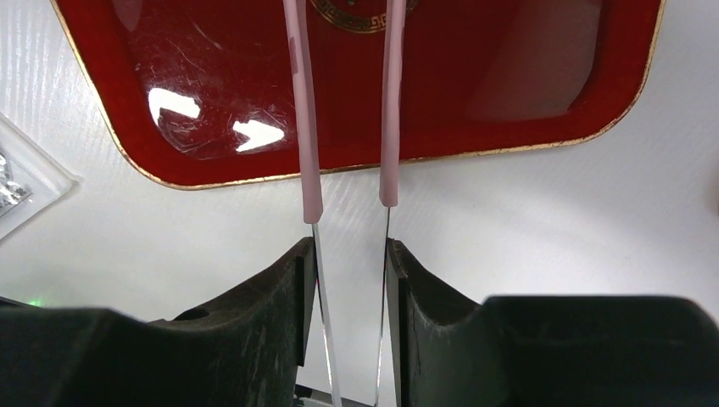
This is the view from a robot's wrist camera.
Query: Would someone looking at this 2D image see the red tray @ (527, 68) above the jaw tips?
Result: Yes.
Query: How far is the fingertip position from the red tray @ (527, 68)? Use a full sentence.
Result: The distance from the fingertips to the red tray @ (527, 68) is 120mm.
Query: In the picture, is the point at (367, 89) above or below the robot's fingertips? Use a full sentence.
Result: In the picture, the point at (367, 89) is above the robot's fingertips.
